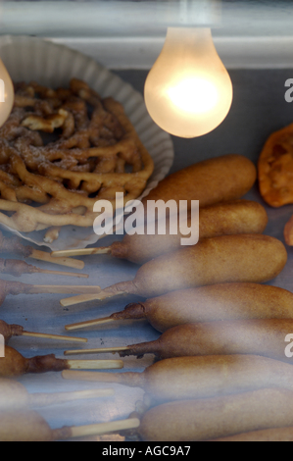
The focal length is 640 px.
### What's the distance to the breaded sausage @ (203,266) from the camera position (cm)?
54.2 cm.

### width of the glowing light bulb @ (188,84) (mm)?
65 mm.

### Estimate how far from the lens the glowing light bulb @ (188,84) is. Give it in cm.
47.3 cm.

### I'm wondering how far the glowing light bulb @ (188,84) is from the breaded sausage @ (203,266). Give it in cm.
15.5 cm.

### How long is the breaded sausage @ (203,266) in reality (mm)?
197 mm.

